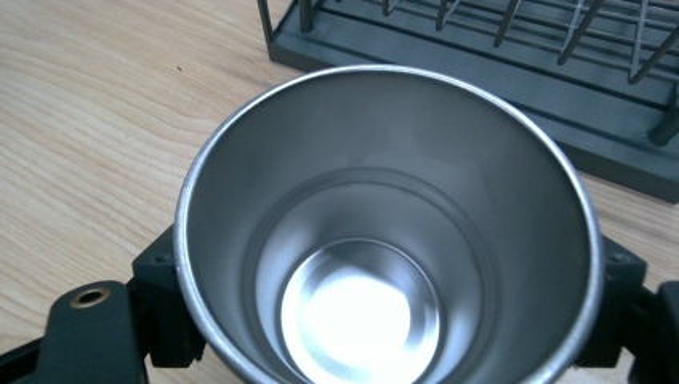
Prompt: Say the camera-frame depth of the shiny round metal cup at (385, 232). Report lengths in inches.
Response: 4.6

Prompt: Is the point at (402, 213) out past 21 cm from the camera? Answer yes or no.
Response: No

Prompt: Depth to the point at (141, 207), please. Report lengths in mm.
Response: 168

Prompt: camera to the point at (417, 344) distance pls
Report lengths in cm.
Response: 10.0

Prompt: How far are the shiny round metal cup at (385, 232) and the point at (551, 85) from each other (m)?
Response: 0.128

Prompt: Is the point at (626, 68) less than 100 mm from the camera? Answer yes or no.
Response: No

